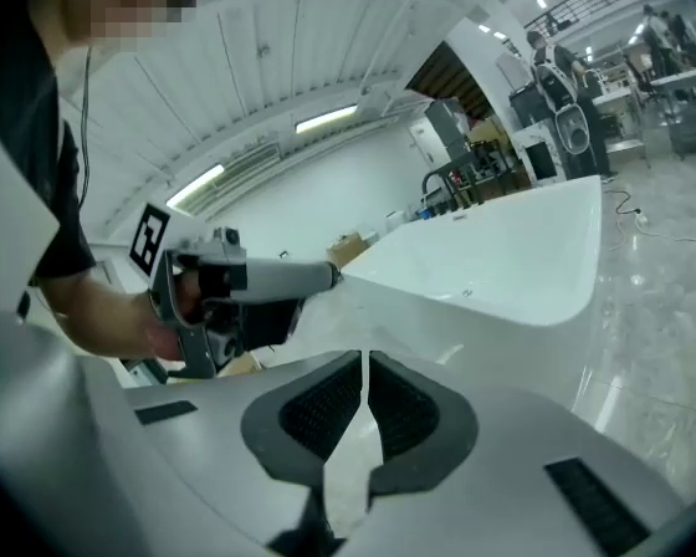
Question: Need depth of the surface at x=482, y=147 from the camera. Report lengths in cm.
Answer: around 182.8 centimetres

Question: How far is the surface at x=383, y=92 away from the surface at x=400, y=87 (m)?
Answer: around 0.389 metres

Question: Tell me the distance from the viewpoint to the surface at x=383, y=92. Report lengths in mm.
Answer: around 2712 millimetres

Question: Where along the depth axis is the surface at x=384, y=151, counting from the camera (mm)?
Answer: around 4075 millimetres

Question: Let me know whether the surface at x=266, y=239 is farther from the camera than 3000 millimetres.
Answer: yes

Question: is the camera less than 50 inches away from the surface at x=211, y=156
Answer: no

